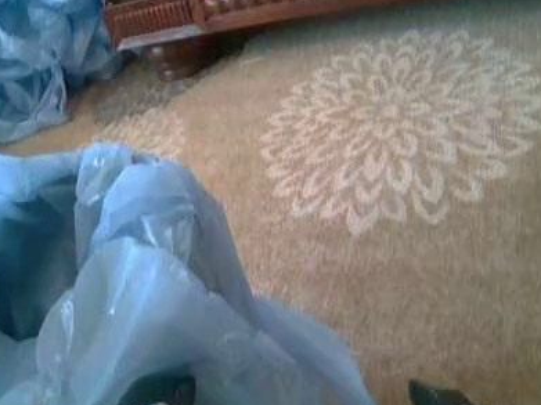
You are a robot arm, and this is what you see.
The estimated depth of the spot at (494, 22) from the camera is 83 centimeters.
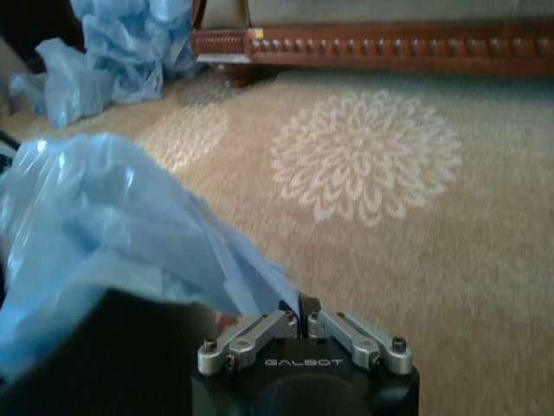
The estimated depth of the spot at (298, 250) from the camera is 53 centimeters.
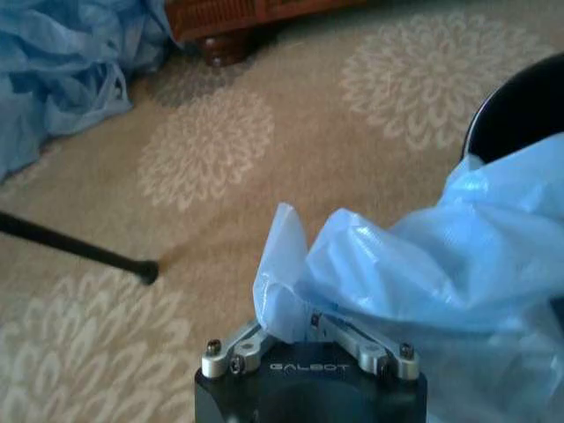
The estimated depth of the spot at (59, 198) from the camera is 66 centimeters.
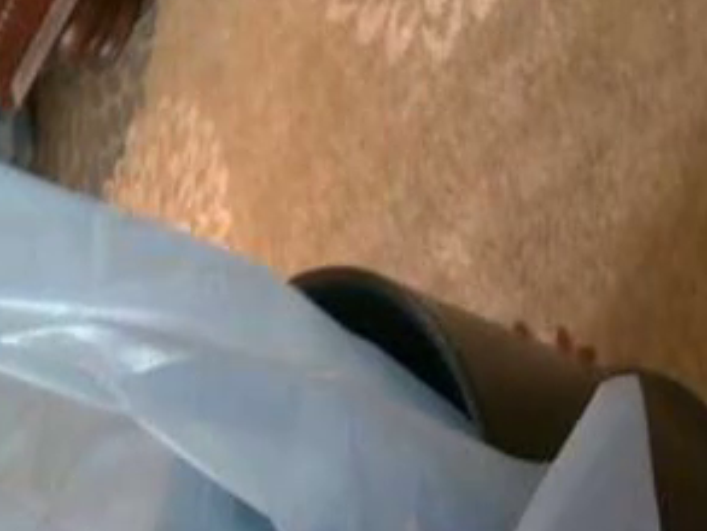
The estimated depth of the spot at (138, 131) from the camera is 105 centimeters.
